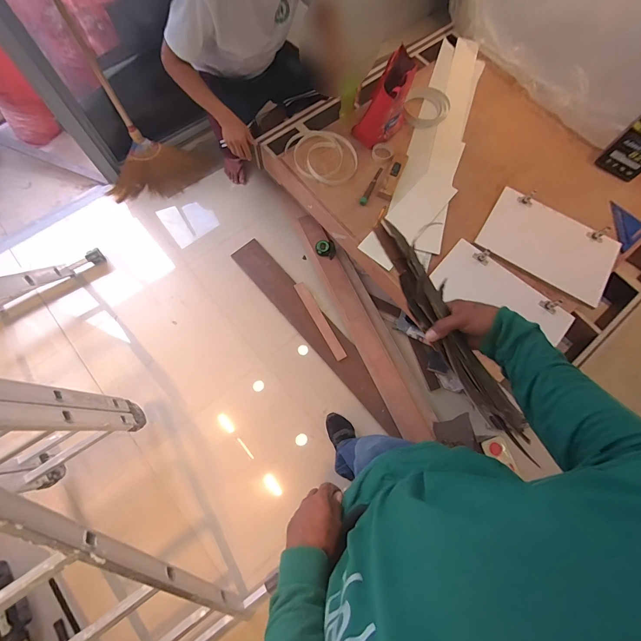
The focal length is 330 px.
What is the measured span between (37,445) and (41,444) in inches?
0.53

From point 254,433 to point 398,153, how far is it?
4.431 feet

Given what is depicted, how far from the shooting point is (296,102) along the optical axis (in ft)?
4.925

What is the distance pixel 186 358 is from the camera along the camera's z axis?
145.3 centimetres

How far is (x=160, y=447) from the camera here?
1.326 metres

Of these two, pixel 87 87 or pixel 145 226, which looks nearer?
pixel 87 87

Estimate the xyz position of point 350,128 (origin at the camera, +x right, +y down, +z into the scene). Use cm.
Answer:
(12.5, -80.8, 138.9)

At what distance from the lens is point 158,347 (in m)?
1.444

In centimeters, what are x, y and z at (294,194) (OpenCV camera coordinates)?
(-11.7, -56.1, 147.4)

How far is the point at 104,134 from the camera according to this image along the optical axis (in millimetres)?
1502

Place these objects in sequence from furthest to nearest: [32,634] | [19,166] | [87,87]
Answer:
[19,166]
[87,87]
[32,634]

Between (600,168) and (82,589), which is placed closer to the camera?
(82,589)

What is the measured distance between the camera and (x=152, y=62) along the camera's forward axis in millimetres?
1488

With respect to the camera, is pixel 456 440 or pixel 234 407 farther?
pixel 234 407

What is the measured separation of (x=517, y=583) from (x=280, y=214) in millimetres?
1644

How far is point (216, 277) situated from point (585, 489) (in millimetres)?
1583

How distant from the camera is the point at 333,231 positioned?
1.415 m

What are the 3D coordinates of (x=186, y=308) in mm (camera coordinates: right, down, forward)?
(-617, -53, 1521)

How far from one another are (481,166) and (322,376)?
110.3cm

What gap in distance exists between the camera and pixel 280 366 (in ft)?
4.736

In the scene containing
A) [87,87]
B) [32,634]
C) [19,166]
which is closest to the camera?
[32,634]

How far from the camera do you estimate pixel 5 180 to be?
1.714 m

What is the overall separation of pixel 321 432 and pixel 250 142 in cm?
119.7
